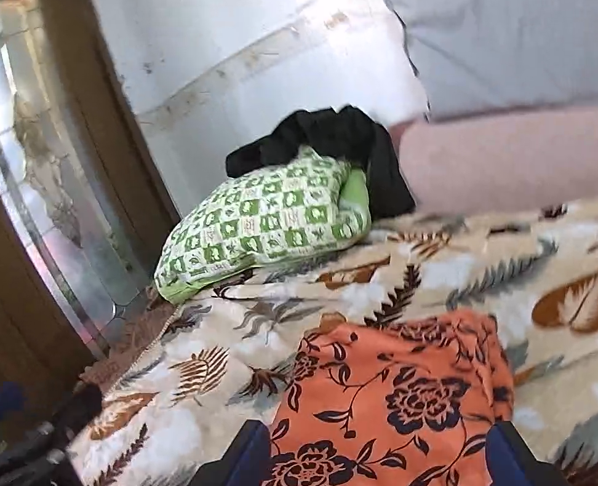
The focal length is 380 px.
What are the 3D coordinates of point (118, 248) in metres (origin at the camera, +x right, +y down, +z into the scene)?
(-0.640, -0.011, 1.233)

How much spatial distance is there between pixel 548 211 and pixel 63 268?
1.305 metres

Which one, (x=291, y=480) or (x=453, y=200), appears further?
(x=453, y=200)

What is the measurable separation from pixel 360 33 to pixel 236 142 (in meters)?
0.552

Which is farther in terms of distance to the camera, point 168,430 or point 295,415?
point 168,430

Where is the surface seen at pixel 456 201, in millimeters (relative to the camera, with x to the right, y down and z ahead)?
(299, -89, 687)

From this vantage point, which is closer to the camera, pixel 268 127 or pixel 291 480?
pixel 291 480

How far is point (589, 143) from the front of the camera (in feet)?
1.760

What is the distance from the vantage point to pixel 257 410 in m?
0.448

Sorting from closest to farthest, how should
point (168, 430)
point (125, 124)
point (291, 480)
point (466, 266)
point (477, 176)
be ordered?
point (291, 480)
point (168, 430)
point (466, 266)
point (477, 176)
point (125, 124)

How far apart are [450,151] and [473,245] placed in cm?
21.3

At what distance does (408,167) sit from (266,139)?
32.9 centimetres

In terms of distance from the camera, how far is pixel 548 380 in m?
0.309

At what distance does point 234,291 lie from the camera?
2.542ft

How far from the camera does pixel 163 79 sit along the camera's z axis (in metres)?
1.272

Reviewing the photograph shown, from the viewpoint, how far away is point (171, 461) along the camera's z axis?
413 millimetres

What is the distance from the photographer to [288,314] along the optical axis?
638mm

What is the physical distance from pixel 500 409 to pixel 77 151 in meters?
1.369

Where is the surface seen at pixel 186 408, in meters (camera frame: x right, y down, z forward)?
(-0.170, 0.224, 0.488)

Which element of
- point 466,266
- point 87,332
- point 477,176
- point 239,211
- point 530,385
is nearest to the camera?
point 530,385

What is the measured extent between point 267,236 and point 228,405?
0.355m

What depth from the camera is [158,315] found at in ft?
2.830

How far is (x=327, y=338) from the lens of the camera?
0.448 metres
